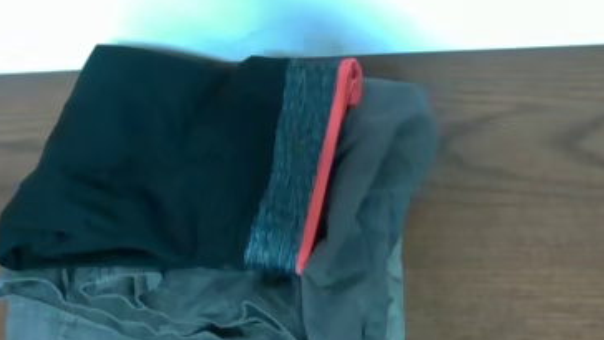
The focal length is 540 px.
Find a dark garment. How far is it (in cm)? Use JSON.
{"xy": [178, 179], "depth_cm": 38.8}
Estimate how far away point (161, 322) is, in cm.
36.9
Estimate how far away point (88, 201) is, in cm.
35.8
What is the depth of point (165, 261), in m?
0.368
